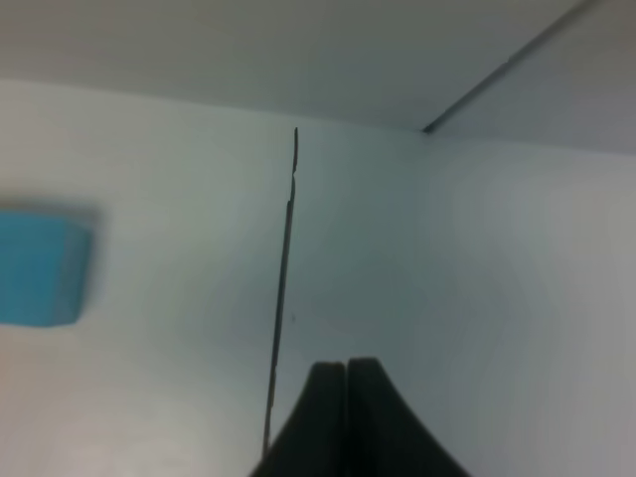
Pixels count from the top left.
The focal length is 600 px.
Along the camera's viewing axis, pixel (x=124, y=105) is 27.7 cm out.
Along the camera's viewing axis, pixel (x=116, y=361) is 26.1 cm out.
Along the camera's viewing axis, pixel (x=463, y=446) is 27.3 cm out.
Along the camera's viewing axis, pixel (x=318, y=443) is 8.6 cm out.
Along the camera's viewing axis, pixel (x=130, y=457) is 25.6 cm out.
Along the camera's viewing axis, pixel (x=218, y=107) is 28.2 cm out.
